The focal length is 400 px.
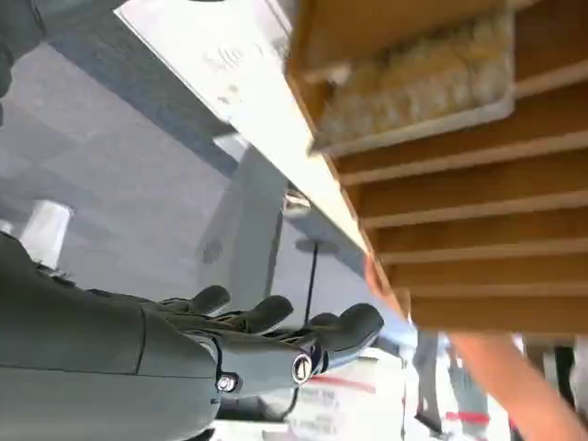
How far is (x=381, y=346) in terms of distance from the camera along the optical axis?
225.17 inches

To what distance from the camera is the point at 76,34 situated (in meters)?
1.23

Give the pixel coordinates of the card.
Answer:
(414,92)

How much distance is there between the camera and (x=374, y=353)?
552.0 centimetres

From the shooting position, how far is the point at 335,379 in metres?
5.56
